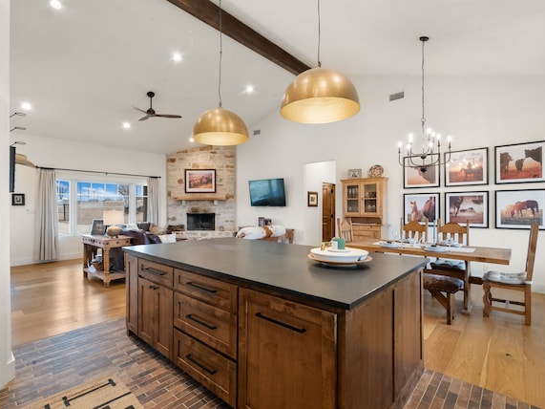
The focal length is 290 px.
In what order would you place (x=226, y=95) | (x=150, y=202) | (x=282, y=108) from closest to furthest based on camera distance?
(x=282, y=108), (x=226, y=95), (x=150, y=202)

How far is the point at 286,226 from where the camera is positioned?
7.30 m

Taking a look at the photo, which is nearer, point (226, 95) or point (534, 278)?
point (534, 278)

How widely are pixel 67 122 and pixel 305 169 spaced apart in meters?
5.23

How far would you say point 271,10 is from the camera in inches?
146

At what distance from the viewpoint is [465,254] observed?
10.1 feet

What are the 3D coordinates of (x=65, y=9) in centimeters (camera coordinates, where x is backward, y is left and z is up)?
(-341, 246, 232)

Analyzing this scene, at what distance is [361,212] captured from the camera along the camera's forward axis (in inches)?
222

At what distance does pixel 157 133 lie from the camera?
23.4 feet

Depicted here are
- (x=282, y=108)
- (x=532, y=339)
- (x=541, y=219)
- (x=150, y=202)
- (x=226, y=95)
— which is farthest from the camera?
(x=150, y=202)

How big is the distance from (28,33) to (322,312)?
4815 mm

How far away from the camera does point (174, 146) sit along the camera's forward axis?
812 cm

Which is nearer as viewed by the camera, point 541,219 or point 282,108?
point 282,108

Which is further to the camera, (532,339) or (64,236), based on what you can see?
(64,236)

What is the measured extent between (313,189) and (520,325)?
495cm

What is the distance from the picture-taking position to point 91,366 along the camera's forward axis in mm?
2245

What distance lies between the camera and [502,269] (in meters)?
4.57

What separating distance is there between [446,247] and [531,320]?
108 cm

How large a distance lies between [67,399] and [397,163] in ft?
18.0

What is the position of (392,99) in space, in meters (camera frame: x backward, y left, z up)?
(-5.51, -2.27, 1.98)

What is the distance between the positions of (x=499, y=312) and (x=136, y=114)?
6.84 m

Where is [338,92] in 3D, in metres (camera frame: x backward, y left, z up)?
(-1.57, -0.36, 0.61)

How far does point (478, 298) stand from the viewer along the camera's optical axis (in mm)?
3892
